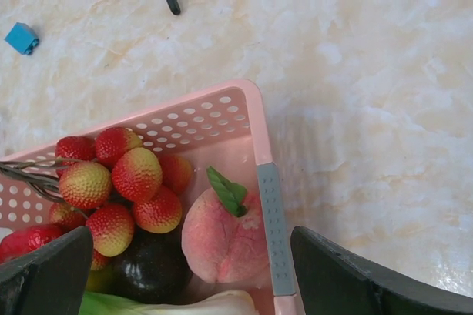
Someone faces the lens and wants the red chilli near (28, 242). Starting from the pink peach near (225, 236), which way should they reach, their left or right? right
Reading the objects left to right like words in a sentence, does the pink peach near (225, 236) come after or before the red chilli near (28, 242)? after
